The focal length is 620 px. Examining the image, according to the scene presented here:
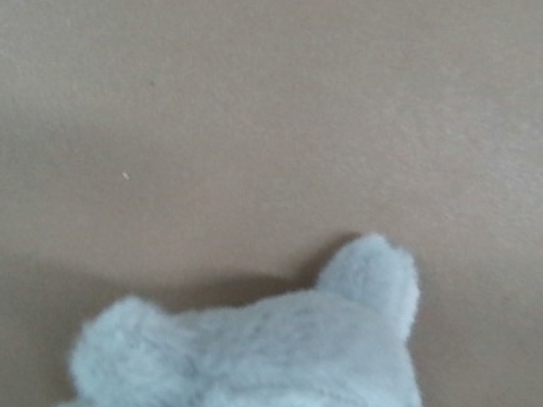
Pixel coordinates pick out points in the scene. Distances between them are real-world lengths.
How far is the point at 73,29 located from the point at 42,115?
0.087ft

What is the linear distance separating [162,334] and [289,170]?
6.9 cm

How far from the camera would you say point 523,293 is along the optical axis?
0.200 metres

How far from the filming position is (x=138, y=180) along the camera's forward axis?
18.9cm

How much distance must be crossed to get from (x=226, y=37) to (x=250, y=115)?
0.078ft

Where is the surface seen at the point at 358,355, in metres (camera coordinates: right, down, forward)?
(0.020, 0.035, 0.140)

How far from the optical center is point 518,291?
0.200 metres

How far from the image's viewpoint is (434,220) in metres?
0.196

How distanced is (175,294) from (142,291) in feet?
0.033

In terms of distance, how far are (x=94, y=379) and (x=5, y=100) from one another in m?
0.088

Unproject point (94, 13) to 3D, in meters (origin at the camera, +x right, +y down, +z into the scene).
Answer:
(-0.051, -0.055, 0.185)

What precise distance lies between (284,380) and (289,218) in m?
0.070

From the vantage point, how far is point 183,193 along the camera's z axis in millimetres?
190

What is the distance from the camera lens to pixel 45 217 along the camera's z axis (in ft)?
0.618

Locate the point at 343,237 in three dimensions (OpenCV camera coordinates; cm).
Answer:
(2.3, 1.1, 19.5)

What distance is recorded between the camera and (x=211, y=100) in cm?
18.9

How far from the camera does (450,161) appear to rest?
0.195m

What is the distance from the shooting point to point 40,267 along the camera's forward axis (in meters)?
0.189
